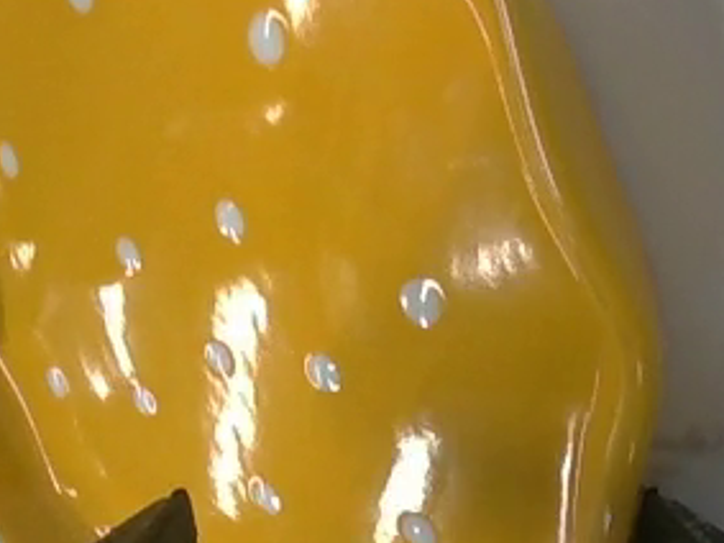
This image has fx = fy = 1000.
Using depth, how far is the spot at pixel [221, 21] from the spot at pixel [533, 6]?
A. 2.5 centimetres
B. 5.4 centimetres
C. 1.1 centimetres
B

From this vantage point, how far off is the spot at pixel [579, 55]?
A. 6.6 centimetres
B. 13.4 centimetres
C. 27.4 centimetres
B

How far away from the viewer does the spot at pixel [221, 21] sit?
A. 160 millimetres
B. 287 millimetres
A

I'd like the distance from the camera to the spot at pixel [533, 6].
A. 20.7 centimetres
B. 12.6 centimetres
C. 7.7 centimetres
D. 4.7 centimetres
B

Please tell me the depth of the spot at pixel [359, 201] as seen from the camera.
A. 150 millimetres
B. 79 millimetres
A

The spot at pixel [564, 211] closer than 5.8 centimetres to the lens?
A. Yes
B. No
B

